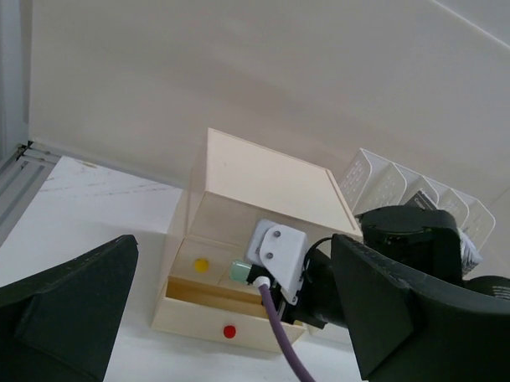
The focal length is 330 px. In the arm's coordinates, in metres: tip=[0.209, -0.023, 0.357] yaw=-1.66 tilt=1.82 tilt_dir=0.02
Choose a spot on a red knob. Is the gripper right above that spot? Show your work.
Red knob: at (229, 330)
Where the gripper would land: below the image
Gap right in the image ~ 0.117 m
Gap up in the image ~ 0.176 m
Image right, in the arm's axes = (cos(yaw), sin(yaw)) = (cos(-1.66), sin(-1.66)) = (-0.089, -0.996)
Image up, in the arm's axes = (-sin(yaw), cos(yaw)) = (0.996, -0.089)
Move = gap right * image right + gap up * image up = 0.117 * (-0.089, -0.996) + 0.176 * (0.996, -0.089) = (0.165, -0.132) m
Target = tip + move = (0.209, -0.023) + (0.165, -0.132) = (0.374, -0.155) m
Distance to move = sqrt(0.165**2 + (-0.132)**2) = 0.211 m
Lined up (within 0.02 m)? 0.211 >= 0.02, so no
